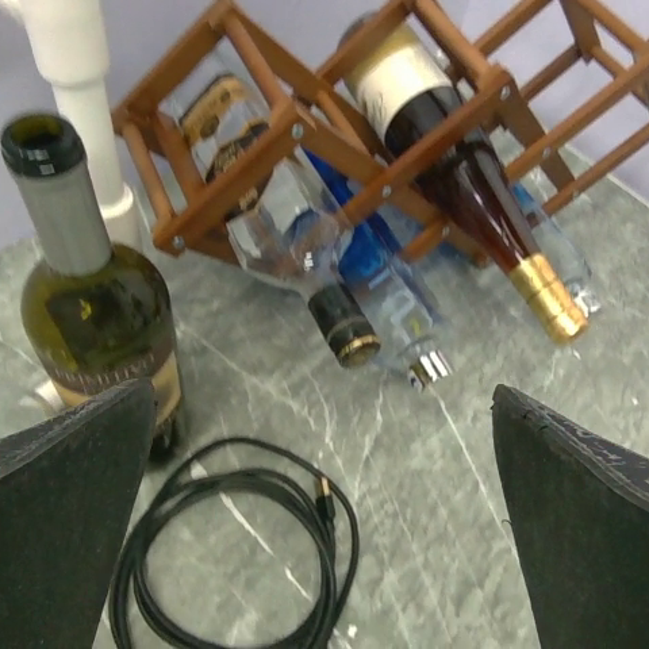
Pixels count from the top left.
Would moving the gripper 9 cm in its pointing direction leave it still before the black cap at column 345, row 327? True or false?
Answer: true
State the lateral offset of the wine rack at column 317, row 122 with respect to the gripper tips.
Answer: left 1.4 cm
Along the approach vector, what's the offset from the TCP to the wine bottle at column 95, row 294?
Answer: 10.7 cm
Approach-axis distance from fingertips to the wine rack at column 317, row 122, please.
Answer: 23.7 cm
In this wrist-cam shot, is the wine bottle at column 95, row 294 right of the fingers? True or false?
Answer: false
